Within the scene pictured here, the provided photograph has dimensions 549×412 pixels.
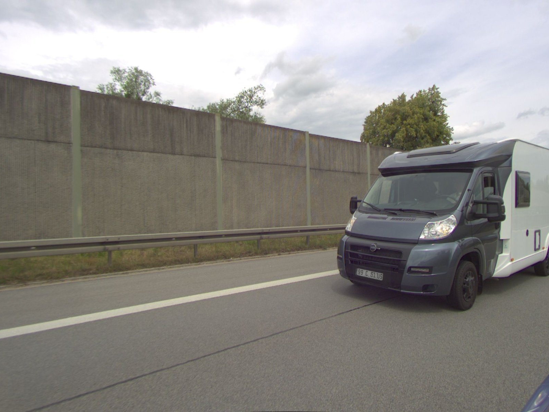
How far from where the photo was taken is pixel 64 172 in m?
8.60

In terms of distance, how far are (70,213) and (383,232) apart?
7548mm

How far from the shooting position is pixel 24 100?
321 inches

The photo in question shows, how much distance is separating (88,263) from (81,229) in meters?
1.71

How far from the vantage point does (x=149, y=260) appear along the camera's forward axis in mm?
8050

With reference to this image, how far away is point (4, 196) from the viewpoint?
25.9ft

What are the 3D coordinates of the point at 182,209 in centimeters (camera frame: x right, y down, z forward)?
(-277, 10, 1040)

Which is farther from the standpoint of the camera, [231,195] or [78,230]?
[231,195]

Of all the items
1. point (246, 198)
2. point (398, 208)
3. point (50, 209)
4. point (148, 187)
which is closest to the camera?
point (398, 208)

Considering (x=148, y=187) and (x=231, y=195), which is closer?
(x=148, y=187)

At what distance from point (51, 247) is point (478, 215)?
24.6 ft

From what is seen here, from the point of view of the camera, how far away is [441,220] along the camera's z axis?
4.91 metres

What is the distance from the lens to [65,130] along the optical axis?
862 centimetres

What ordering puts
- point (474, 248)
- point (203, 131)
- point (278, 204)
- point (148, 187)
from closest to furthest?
1. point (474, 248)
2. point (148, 187)
3. point (203, 131)
4. point (278, 204)

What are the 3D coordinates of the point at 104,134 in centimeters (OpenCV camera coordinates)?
(-447, -181, 916)

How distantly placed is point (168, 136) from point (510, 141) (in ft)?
28.0

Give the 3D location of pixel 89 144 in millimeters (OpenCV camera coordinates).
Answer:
(-4742, -1529, 8940)

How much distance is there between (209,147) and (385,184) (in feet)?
20.8

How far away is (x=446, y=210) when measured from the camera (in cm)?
494

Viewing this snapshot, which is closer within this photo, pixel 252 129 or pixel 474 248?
pixel 474 248

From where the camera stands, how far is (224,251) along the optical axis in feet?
30.3

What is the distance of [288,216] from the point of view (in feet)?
42.5

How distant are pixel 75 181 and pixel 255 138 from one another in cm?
572
